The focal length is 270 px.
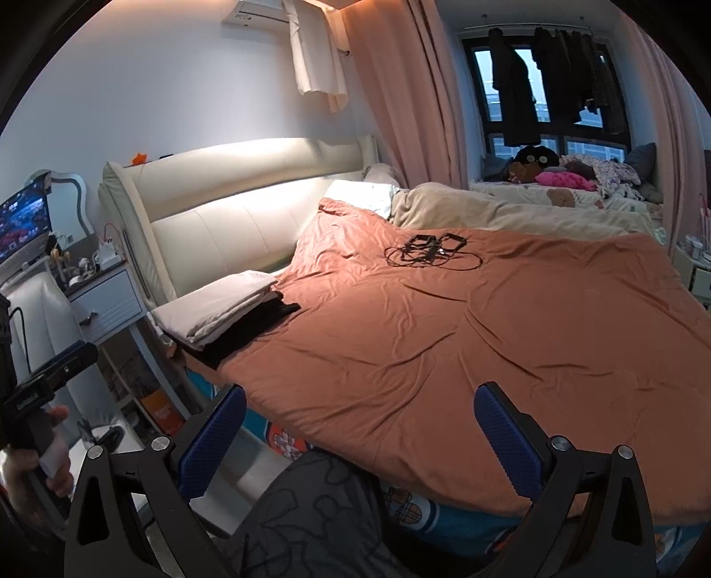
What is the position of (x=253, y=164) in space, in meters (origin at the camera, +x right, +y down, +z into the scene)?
(-0.542, -0.723, 1.197)

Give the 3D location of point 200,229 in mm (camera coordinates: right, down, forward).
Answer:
(-686, -327, 1003)

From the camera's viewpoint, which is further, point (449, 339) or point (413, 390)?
point (449, 339)

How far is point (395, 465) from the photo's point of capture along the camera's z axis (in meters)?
0.283

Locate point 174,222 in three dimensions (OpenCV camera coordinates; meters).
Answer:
(-0.771, -0.344, 0.912)

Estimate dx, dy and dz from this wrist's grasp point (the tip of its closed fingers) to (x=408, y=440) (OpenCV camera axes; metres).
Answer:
(0.059, 0.129, 0.172)

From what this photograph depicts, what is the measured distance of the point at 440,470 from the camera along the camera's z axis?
26.2 cm

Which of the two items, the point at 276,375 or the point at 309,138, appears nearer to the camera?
the point at 276,375

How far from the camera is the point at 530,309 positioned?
523 mm

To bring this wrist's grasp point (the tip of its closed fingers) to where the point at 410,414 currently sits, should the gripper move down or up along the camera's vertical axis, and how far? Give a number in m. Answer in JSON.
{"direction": "down", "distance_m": 0.109}

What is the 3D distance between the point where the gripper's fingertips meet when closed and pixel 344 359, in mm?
354

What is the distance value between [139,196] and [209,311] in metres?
0.647

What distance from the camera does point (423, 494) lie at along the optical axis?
0.843ft

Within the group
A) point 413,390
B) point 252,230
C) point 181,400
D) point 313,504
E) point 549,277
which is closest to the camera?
point 313,504

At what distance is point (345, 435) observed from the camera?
330 mm

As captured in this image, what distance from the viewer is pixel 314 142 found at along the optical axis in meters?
1.483

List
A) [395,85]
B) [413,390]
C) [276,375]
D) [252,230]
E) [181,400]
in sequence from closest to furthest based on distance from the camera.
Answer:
[413,390], [276,375], [181,400], [252,230], [395,85]

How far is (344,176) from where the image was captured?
1572 mm

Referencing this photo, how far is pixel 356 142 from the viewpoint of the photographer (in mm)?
1812

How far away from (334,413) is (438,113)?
189.2 cm

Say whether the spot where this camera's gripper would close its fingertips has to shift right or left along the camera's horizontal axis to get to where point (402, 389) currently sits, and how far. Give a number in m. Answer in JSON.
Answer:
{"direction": "right", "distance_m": 0.063}

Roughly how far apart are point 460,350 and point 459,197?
1.072 m

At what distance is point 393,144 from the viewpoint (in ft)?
5.802

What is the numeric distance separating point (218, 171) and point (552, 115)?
8.523 ft

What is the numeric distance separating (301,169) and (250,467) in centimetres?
154.5

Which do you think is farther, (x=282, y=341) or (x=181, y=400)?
(x=181, y=400)

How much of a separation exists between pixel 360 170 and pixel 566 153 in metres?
2.000
